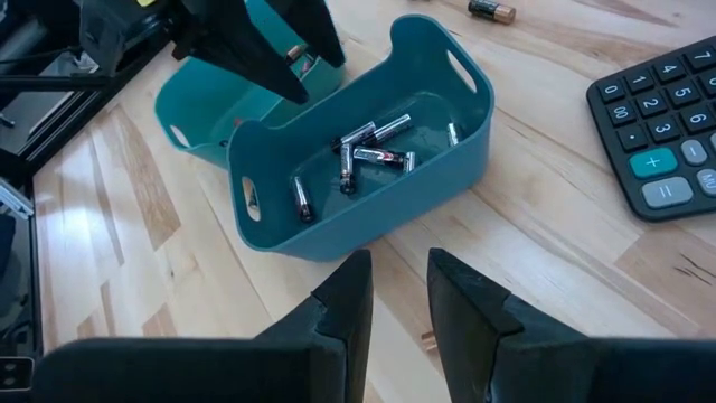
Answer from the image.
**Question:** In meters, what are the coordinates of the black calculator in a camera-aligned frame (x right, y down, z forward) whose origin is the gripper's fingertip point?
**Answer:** (0.185, -0.088, 0.133)

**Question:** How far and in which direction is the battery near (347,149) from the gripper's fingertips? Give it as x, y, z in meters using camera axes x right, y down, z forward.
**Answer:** (-0.024, -0.072, 0.235)

